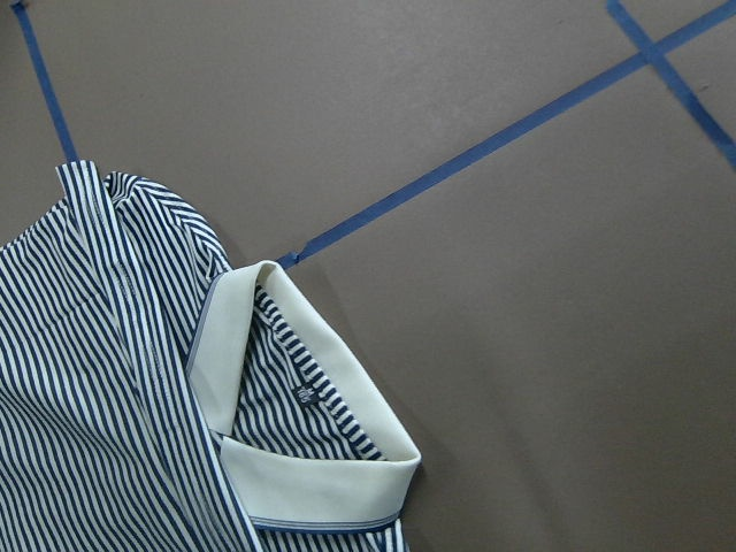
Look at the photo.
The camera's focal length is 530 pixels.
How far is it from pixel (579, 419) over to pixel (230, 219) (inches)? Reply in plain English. Roughly 10.3 inches.
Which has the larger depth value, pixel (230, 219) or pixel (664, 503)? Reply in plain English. Probably pixel (230, 219).
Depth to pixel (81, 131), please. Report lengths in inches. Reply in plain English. 16.9 inches from the camera.
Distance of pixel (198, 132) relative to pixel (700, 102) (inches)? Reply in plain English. Roughly 13.5 inches.
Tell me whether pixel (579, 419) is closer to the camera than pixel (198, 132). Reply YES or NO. YES
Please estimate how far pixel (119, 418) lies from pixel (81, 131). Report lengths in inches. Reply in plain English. My estimate is 9.2 inches.
